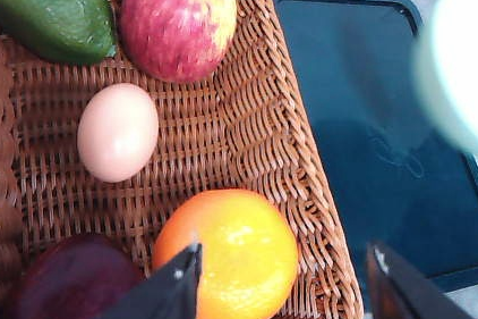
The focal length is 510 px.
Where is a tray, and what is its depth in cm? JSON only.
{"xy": [407, 191], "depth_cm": 41.2}
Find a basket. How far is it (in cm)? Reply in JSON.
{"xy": [11, 191], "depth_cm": 28.2}
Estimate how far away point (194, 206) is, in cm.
27.5
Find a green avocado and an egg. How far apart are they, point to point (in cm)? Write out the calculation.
Green avocado: at (42, 1), depth ≈ 28.8 cm
Egg: at (120, 123), depth ≈ 28.8 cm
Offset in the image plane ≈ 8.0 cm
Depth offset = 28.8 - 28.8 = 0.0 cm
Distance = √(offset in the image plane² + depth offset²) = √(8.0² + 0.0²) = 8.0 cm
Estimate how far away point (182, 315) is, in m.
0.10
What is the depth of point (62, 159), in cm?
30.6
